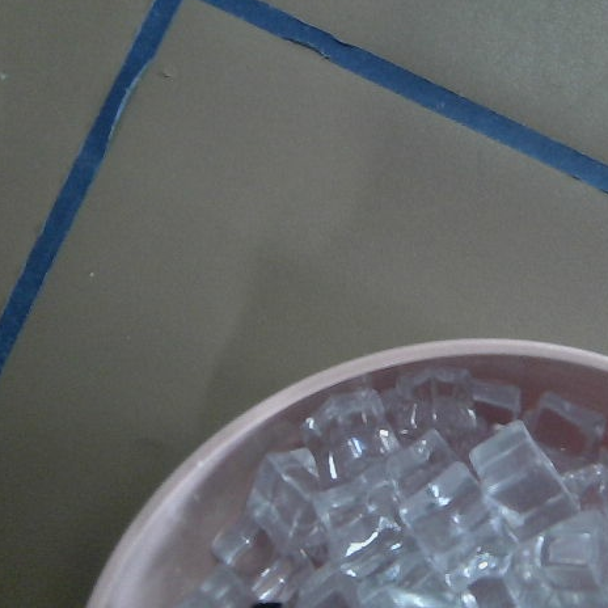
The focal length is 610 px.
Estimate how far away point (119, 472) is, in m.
0.239
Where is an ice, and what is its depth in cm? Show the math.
Location: (522, 484)
Opposite edges: (492, 501), (550, 462)
Size in the image = √((550 - 492)² + (501 - 462)²) = 70 px
Physical size ≈ 2.0 cm
Depth = focal length × physical size / size in the image = 610 × 2.0 / 70 = 17.4 cm
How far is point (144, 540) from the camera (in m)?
0.145
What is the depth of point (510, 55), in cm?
24.1
